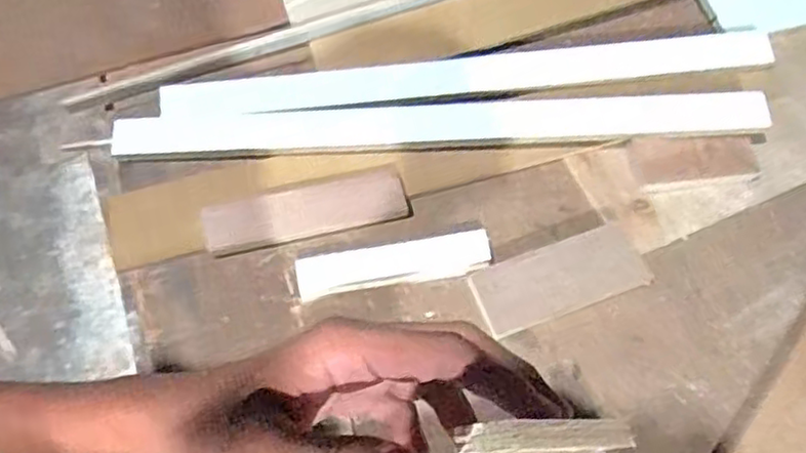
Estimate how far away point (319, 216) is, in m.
0.764
